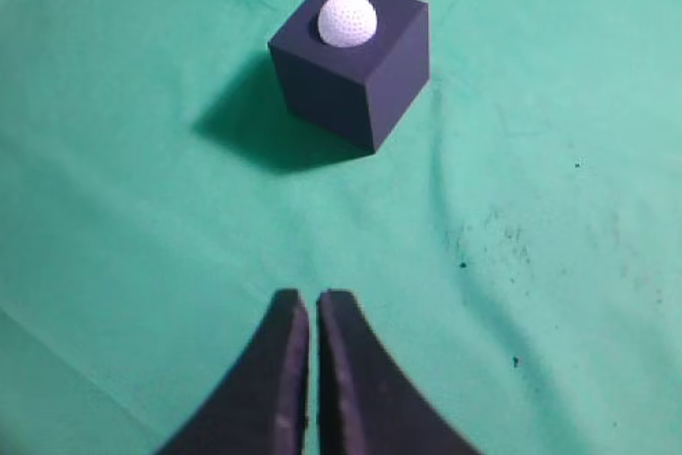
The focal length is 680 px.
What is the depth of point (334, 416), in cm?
8.3
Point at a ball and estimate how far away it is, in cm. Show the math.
Position in the image: (350, 21)
Edges: (318, 20), (376, 20)
Span in pixels = 376 - 318 = 58 px
Actual span: about 3.9 cm
Depth = focal length * actual span / span in pixels = 680 * 3.9 / 58 = 45.7 cm
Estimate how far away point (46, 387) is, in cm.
44.1
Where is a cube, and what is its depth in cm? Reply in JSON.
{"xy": [354, 83], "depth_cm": 43.9}
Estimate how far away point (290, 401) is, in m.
0.081
